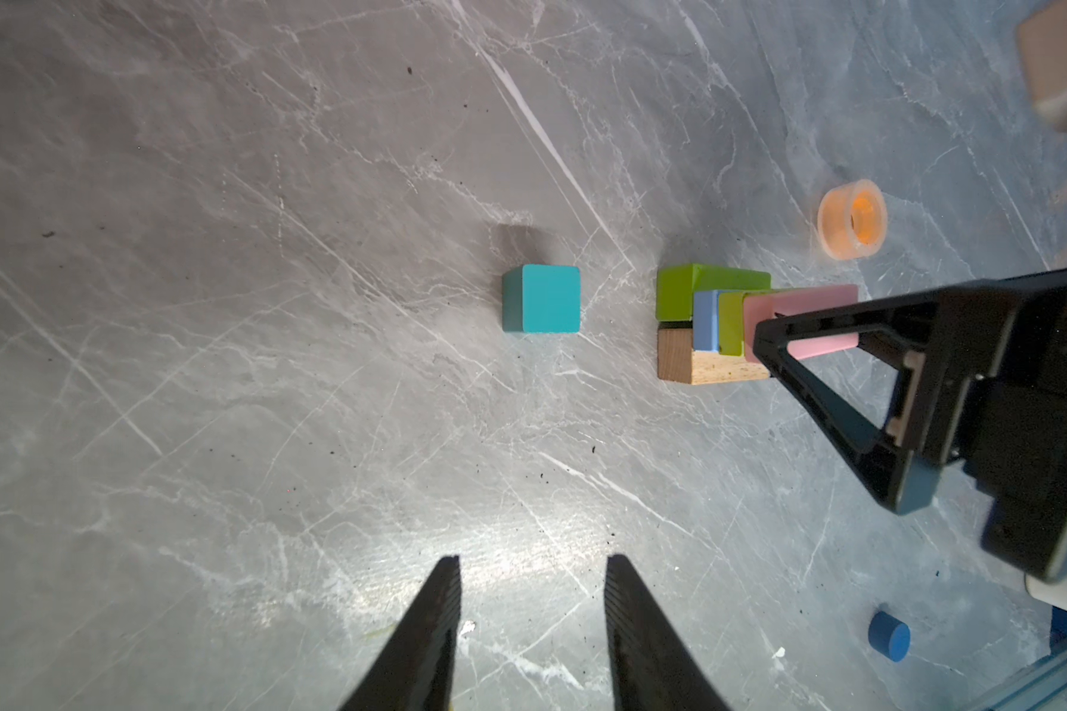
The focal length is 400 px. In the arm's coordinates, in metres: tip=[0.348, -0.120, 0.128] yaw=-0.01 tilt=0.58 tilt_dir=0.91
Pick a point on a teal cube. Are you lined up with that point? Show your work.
Teal cube: pixel (538, 289)
Spot straight below the gripper: (444, 457)
Gap right in the picture: about 0.038 m
Gap up in the picture: about 0.077 m
Picture right, in the arm's axes = (cos(yaw), sin(yaw)) = (cos(-0.01), sin(-0.01)) = (1.000, -0.010)
Picture up, in the arm's axes = (-sin(yaw), cos(yaw)) = (0.010, 1.000)
Move = gap right * picture right + gap up * picture up = 0.038 * (1.000, -0.010) + 0.077 * (0.010, 1.000) = (0.039, 0.077) m
Goal = tip + move = (0.348, -0.120) + (0.039, 0.077) = (0.387, -0.043) m
Distance to move = sqrt(0.039^2 + 0.077^2) = 0.086 m
Lined up (within 0.02 m)? 0.086 >= 0.02, so no
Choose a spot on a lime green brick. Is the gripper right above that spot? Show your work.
Lime green brick: pixel (681, 279)
Spot straight below the gripper: (444, 457)
Gap right in the picture: about 0.129 m
Gap up in the picture: about 0.087 m
Picture right, in the arm's axes = (cos(yaw), sin(yaw)) = (cos(-0.01), sin(-0.01)) = (1.000, -0.010)
Picture up, in the arm's axes = (-sin(yaw), cos(yaw)) = (0.010, 1.000)
Move = gap right * picture right + gap up * picture up = 0.129 * (1.000, -0.010) + 0.087 * (0.010, 1.000) = (0.130, 0.086) m
Goal = tip + move = (0.348, -0.120) + (0.130, 0.086) = (0.478, -0.034) m
Distance to move = sqrt(0.130^2 + 0.086^2) = 0.156 m
Lined up (within 0.02 m)? 0.156 >= 0.02, so no
